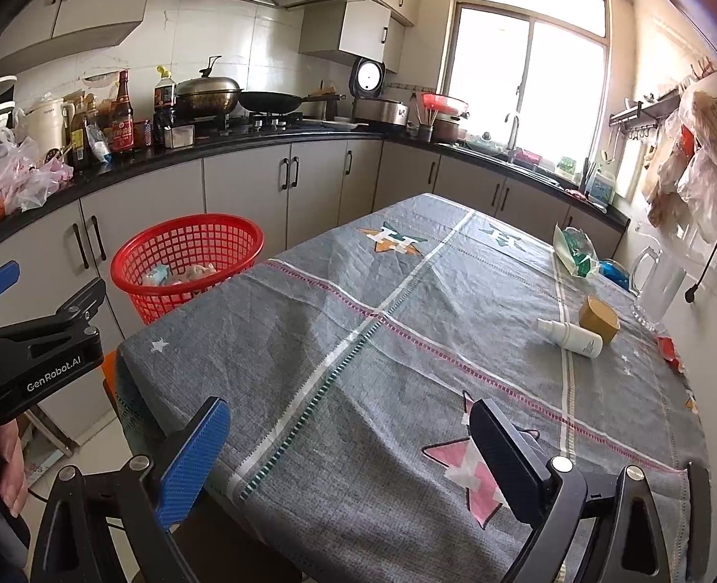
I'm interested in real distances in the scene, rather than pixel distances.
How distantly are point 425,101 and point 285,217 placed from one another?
1.294m

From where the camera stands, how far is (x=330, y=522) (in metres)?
0.121

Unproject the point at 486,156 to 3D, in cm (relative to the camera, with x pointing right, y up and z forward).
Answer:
(75.0, 80.6, 151.1)

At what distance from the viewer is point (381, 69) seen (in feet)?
5.013

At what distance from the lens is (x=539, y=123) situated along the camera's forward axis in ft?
4.879

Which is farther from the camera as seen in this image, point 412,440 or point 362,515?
point 412,440

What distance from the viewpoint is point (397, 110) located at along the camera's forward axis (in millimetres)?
1479

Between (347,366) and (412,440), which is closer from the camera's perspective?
(412,440)

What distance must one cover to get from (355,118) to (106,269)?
5.079 ft

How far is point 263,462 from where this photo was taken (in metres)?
0.144

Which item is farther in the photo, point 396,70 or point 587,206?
point 396,70

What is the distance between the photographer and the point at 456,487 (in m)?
0.149

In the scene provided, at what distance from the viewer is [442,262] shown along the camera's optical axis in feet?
1.293

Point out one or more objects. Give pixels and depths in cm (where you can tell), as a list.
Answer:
- red scrap [667, 351]
- white spray bottle [571, 336]: 27.1 cm
- clear glass jug [658, 289]
- grey patterned cloth [403, 329]: 26.7 cm

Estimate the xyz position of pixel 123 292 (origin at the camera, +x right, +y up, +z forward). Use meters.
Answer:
(-0.675, 0.011, 0.661)

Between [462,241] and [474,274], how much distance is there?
0.109 metres

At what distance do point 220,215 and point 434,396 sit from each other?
0.383 meters

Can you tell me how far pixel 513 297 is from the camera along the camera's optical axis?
0.358m
